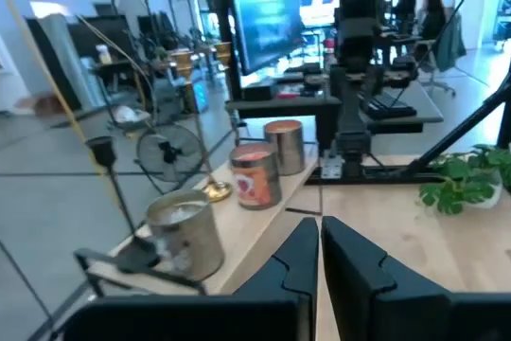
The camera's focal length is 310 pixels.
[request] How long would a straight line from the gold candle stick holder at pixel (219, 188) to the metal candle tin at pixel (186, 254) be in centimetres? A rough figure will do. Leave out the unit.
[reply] 21
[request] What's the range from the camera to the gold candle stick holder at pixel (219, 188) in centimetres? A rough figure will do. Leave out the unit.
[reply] 55
